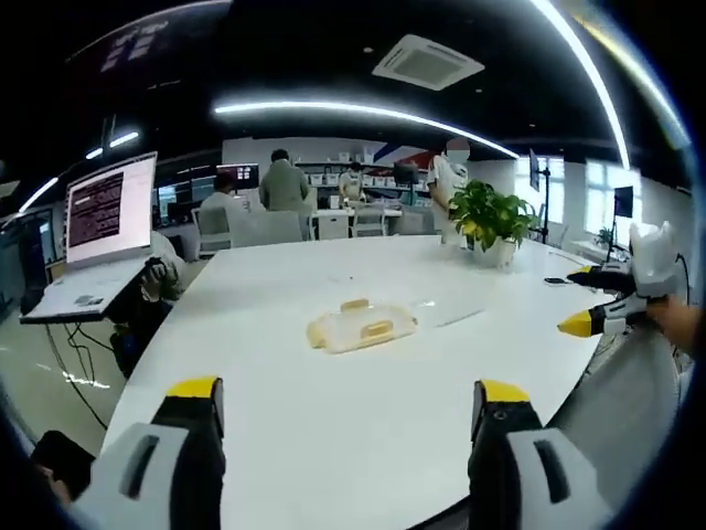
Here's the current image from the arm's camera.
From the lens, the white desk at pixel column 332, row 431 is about 21.7cm away.
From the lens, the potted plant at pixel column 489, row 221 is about 72.5cm away.
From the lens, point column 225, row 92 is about 246.4cm away.
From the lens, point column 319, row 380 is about 29.9cm away.
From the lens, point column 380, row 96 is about 309.0cm away.
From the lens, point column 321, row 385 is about 28.8cm away.
